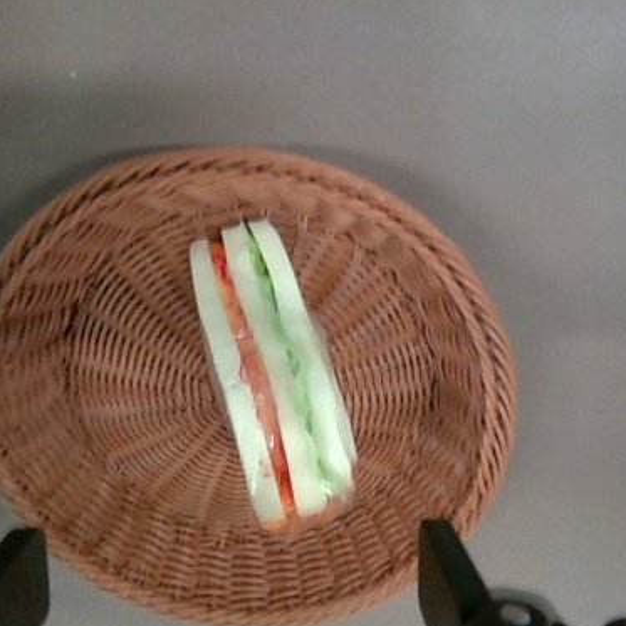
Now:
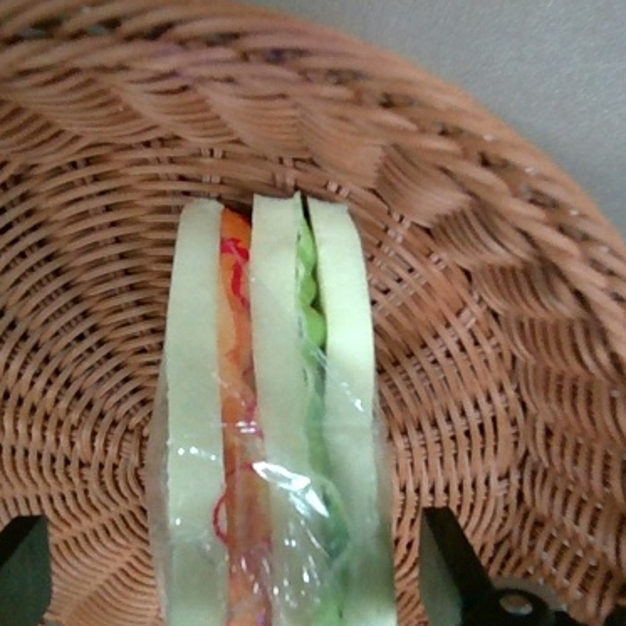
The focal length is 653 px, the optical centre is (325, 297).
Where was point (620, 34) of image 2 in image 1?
[378, 90]
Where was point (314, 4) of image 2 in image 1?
[223, 127]
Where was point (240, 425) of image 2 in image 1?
[242, 332]
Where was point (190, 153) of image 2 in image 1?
[186, 220]
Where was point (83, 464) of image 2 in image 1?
[182, 410]
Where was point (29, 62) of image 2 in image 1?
[103, 204]
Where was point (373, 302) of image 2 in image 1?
[302, 264]
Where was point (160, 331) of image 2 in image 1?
[197, 314]
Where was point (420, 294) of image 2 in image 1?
[327, 253]
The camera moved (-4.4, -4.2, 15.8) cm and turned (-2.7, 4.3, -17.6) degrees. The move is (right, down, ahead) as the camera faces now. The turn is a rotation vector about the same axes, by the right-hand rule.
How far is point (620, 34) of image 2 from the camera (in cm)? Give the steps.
Same point in image 1: (378, 90)
Lens distortion: small
Corrected for the turn = (378, 90) rotated by (2.7, -4.3, 17.6) degrees = (395, 76)
Parallax in x = 395 - 620 = -225 px
Pixels from centre = 395 - 325 = 70 px
Depth = (focal length · move right - pixels from centre · move ahead) / parallax = (653 · (-4.4) - 70 · 15.8) / (-225) = (-2873.2 - 1106) / (-225) = -3979.2 / (-225) = 17.7 cm
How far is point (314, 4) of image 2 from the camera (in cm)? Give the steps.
Same point in image 1: (223, 127)
Lens distortion: small
Corrected for the turn = (223, 127) rotated by (2.7, -4.3, 17.6) degrees = (234, 61)
Parallax in x = 234 - 314 = -80 px
Pixels from centre = 234 - 325 = -91 px
Depth = (focal length · move right - pixels from centre · move ahead) / parallax = (653 · (-4.4) - (-91) · 15.8) / (-80) = (-2873.2 - (-1437.8)) / (-80) = -1435.4 / (-80) = 17.9 cm
